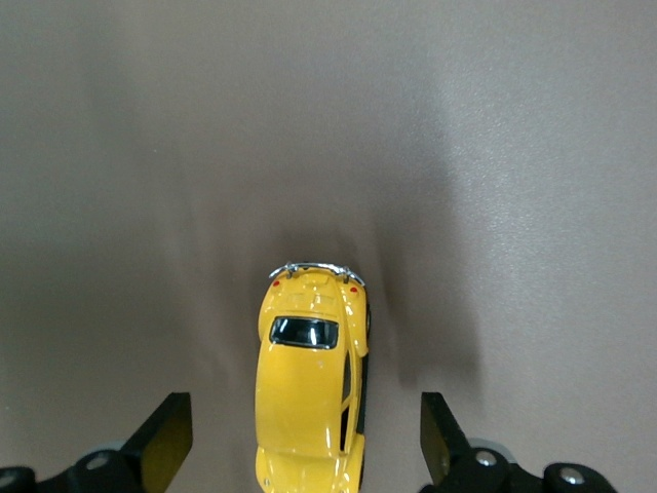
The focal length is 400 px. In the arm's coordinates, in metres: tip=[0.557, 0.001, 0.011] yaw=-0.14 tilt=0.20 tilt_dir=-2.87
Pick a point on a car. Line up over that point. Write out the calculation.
Car: at (310, 386)
Going straight down, the gripper lands at: (306, 401)
Offset right in the image ≈ 0.005 m
Offset up in the image ≈ 0.014 m
Image right, in the arm's axes = (cos(yaw), sin(yaw)) = (cos(-0.14), sin(-0.14)) = (0.990, -0.140)
Image up, in the arm's axes = (-sin(yaw), cos(yaw)) = (0.140, 0.990)
Move = offset right * image right + offset up * image up = 0.005 * (0.990, -0.140) + 0.014 * (0.140, 0.990) = (0.007, 0.013) m
New position = tip + move = (0.557, 0.001) + (0.007, 0.013) = (0.564, 0.014) m
Distance to move = sqrt(0.007^2 + 0.013^2) = 0.015 m
Lined up before moving (within 0.02 m)? 0.015 < 0.02, so yes
